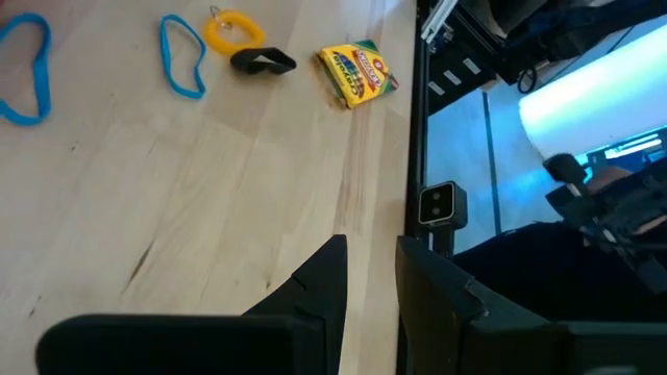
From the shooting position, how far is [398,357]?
312mm

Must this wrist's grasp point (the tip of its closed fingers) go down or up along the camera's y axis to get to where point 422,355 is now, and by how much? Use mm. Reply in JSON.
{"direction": "down", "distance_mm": 20}

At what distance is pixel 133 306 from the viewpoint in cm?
20.2

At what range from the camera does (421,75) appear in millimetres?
496

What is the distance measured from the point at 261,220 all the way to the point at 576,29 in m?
0.641

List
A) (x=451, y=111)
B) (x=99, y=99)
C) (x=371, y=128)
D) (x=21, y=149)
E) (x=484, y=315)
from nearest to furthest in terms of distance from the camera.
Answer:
(x=484, y=315)
(x=21, y=149)
(x=99, y=99)
(x=371, y=128)
(x=451, y=111)

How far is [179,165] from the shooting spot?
9.65 inches

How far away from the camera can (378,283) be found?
1.065ft

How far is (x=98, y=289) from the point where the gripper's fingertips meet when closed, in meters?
0.175

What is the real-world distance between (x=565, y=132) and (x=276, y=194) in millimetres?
3169

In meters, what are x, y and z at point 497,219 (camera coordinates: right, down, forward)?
(1.024, 0.180, 2.135)

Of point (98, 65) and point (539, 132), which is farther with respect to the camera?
point (539, 132)

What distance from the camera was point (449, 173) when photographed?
1.956 m

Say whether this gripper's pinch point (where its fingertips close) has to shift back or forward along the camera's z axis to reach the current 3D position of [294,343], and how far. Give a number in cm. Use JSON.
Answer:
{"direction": "back", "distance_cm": 7.4}

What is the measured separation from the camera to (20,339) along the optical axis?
0.169 m

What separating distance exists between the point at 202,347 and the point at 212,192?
232mm

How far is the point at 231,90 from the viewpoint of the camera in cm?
29.2

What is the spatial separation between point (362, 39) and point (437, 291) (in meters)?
0.427

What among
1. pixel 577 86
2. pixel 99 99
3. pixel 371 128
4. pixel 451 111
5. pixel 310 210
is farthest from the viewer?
pixel 577 86

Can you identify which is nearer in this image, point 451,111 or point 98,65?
point 98,65

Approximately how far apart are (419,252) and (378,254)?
9.84 inches

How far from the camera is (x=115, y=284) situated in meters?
0.200

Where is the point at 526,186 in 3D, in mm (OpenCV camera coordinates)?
(1458, -30, 2567)

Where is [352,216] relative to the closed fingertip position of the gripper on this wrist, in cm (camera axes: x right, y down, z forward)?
(0.6, 0.6, 22.2)

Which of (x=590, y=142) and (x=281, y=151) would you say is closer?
(x=281, y=151)

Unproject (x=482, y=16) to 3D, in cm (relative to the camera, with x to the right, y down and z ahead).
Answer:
(43.4, -52.1, 99.7)

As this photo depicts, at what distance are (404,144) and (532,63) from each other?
432mm
